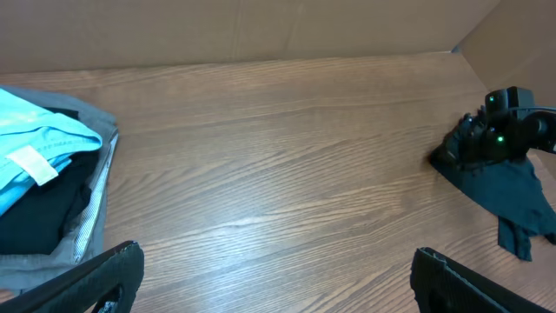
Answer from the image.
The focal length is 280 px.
lateral correction for the grey garment @ (29,269)	left by 32.7 cm
fingertip advance needed to reach the blue garment @ (39,129)	27.3 cm
remaining stroke from fingertips to the dark fabric @ (53,203)	22.0 cm
end effector lateral offset to the blue garment @ (39,129)	left by 31.4 cm
the dark fabric @ (53,203) left/right from fingers	left by 28.5 cm
